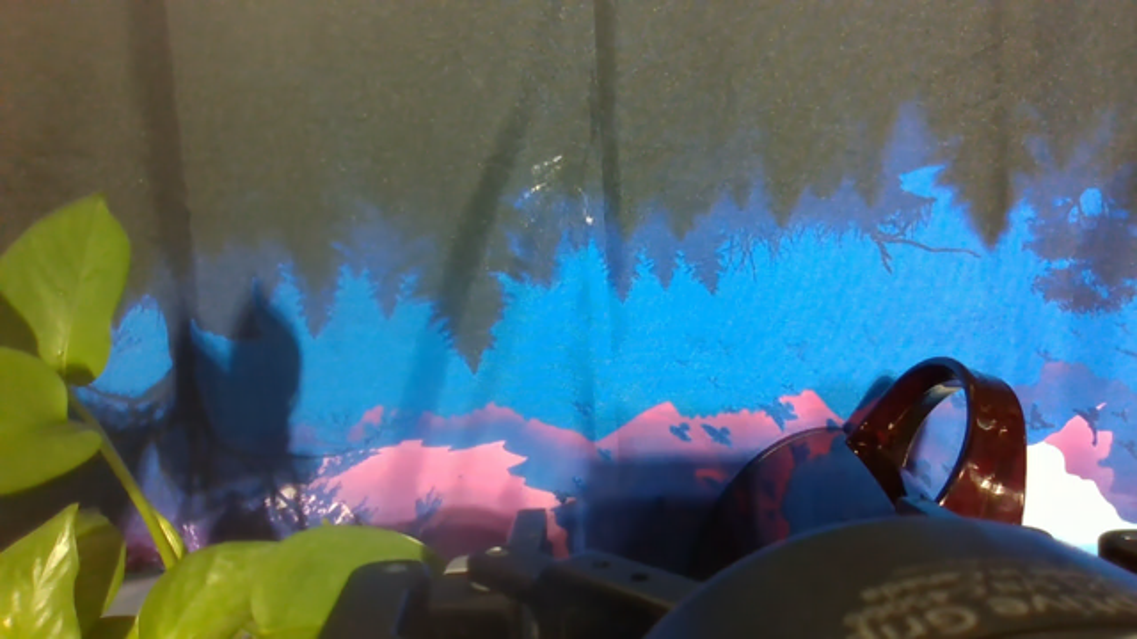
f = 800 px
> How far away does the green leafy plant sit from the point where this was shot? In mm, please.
246 mm
